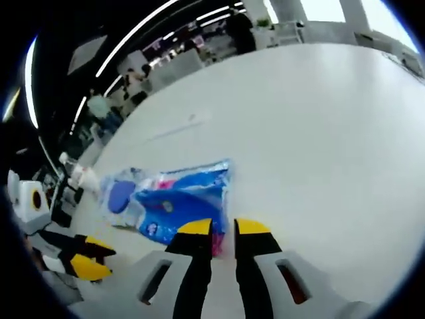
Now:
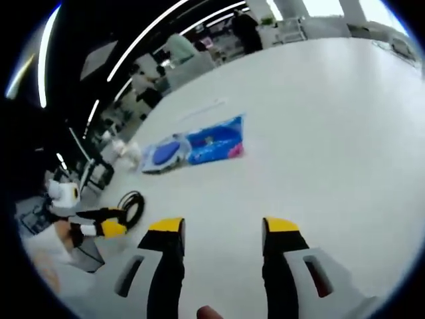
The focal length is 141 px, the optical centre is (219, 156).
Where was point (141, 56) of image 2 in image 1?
[131, 52]
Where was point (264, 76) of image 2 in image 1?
[265, 85]
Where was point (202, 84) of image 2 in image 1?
[183, 88]
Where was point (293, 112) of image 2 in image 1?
[322, 172]
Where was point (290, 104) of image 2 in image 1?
[315, 150]
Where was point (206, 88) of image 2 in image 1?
[185, 94]
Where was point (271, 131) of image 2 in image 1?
[278, 213]
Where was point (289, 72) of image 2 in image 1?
[301, 82]
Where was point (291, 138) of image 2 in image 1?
[314, 238]
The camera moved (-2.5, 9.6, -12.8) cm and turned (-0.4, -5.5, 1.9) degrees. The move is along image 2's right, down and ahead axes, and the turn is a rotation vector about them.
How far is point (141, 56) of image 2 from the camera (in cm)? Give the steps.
In image 1: (131, 52)
Lens distortion: too large to triangulate
Estimated depth: about 290.8 cm
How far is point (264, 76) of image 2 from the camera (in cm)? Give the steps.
In image 1: (265, 85)
Lens distortion: too large to triangulate
Estimated depth: about 39.5 cm
